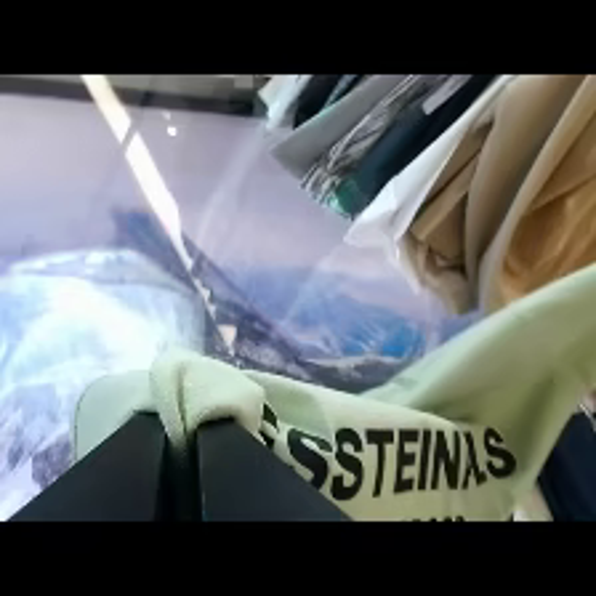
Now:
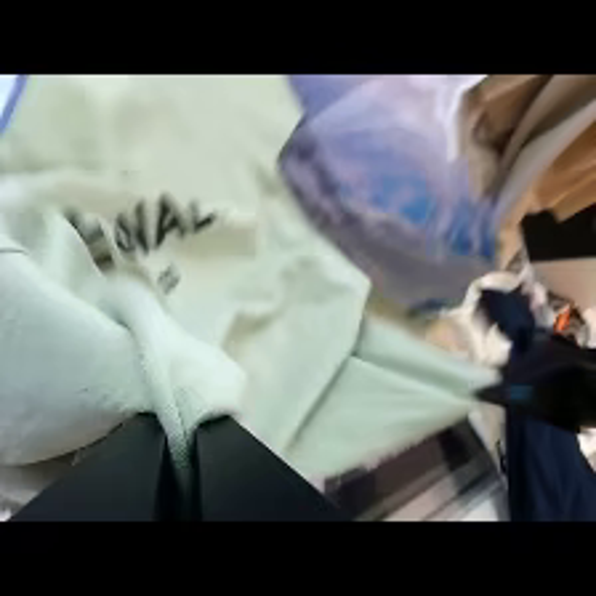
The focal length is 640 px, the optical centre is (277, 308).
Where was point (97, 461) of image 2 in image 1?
on the gripper
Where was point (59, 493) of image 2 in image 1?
on the gripper
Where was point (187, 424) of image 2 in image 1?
moved
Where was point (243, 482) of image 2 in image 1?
on the gripper
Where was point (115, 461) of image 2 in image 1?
on the gripper
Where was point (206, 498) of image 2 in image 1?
on the gripper
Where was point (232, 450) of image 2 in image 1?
on the gripper
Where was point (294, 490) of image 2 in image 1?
on the gripper
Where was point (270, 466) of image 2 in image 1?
on the gripper
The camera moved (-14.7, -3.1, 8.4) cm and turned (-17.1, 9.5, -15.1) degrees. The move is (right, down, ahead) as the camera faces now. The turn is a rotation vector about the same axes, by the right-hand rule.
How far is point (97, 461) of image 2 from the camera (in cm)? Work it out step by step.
In image 1: it moves with the camera, so can't triangulate
Depth by eye ~ 11.8 cm
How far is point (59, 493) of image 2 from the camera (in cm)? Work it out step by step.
In image 1: it moves with the camera, so can't triangulate
Depth by eye ~ 10.6 cm
